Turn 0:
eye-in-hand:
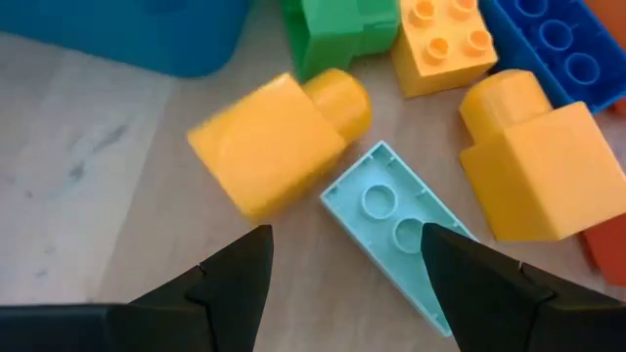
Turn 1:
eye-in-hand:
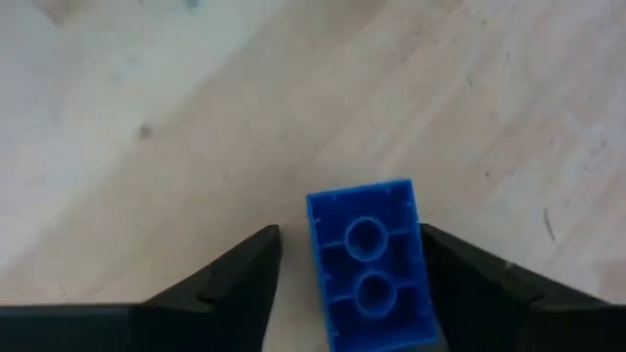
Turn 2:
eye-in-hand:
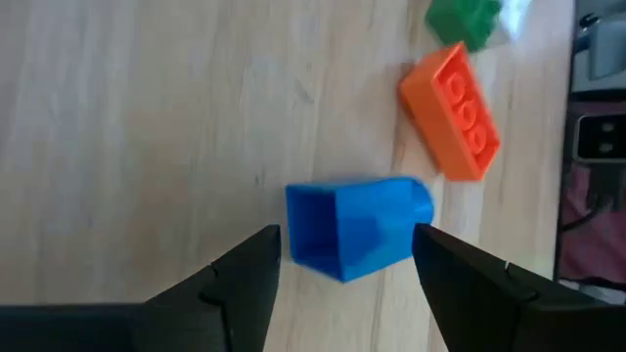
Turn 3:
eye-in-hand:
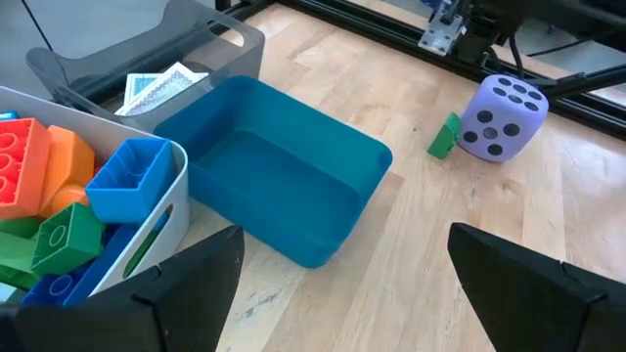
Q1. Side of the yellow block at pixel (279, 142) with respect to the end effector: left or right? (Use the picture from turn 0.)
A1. Easy: left.

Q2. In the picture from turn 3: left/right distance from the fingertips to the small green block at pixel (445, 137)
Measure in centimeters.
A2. Just about 14.7cm to the right.

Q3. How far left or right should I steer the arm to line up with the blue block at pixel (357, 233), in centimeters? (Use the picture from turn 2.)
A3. Estimate: 0.4cm to the right.

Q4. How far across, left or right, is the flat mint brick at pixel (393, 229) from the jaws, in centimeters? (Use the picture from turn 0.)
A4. Best guess: 1.7cm to the right.

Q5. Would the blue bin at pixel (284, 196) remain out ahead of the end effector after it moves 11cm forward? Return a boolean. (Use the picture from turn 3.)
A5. true

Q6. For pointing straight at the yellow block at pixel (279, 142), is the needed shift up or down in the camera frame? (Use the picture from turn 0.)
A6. Looks like up.

